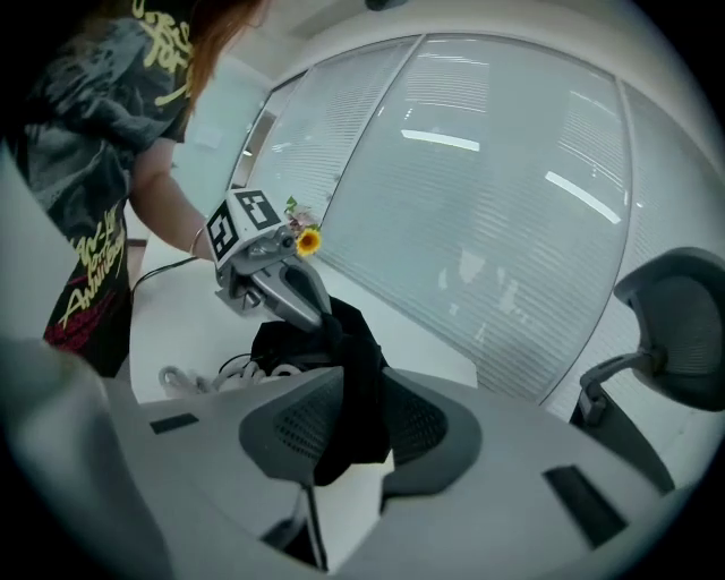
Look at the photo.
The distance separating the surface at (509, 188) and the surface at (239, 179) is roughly 87.1 in.
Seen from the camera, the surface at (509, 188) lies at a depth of 15.4 in.
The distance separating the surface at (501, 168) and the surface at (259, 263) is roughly 27.2 in.
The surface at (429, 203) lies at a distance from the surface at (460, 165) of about 6.8 in.
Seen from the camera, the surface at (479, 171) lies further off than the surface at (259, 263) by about 10.0 in.
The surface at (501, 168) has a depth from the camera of 15.6 in.
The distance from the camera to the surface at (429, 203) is 20.7 in.
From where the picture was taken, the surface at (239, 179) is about 56.0 in away.
